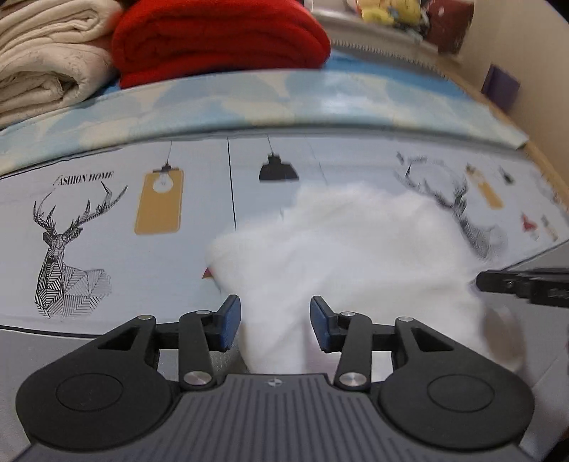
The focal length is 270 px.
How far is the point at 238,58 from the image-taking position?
22.13 inches

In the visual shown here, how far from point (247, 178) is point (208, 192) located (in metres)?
0.06

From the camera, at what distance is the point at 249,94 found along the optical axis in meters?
0.51

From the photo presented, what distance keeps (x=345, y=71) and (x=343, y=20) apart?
527mm

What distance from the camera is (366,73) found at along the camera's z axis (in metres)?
0.69

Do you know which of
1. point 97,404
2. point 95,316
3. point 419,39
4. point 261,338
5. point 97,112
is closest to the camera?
point 97,404

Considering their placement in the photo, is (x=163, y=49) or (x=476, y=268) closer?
(x=476, y=268)

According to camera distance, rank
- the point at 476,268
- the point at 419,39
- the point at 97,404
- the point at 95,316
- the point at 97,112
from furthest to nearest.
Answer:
the point at 419,39, the point at 97,112, the point at 476,268, the point at 95,316, the point at 97,404

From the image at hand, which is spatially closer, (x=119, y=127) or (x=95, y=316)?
(x=95, y=316)

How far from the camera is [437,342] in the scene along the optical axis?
7.5 centimetres

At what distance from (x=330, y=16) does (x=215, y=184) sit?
42.36 inches

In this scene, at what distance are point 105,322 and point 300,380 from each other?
25.5 cm

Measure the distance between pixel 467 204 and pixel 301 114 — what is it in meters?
0.36

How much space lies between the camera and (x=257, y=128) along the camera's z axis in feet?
1.47

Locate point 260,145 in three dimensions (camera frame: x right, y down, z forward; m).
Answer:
(-0.028, -0.150, 0.416)

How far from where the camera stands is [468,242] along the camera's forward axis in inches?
13.19

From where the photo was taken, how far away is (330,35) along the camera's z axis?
0.92m

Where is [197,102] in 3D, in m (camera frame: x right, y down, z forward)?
(-0.167, -0.281, 0.481)

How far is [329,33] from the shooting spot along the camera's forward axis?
91.5cm

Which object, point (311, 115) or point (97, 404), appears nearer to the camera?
point (97, 404)

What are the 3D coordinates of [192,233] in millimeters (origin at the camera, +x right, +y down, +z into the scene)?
(-101, -4, 303)

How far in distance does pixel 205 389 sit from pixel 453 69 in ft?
5.61

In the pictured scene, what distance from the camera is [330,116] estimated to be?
1.571 feet
